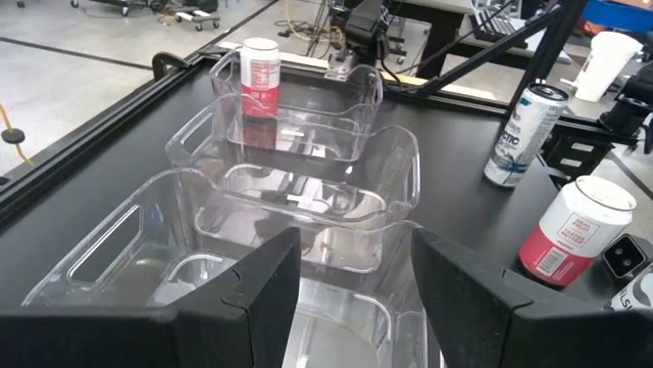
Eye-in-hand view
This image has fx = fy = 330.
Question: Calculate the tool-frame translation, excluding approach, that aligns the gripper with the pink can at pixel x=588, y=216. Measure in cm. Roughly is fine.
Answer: Shift 25 centimetres to the right and 8 centimetres down.

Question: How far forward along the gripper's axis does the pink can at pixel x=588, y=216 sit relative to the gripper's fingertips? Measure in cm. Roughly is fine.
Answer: 20 centimetres ahead.

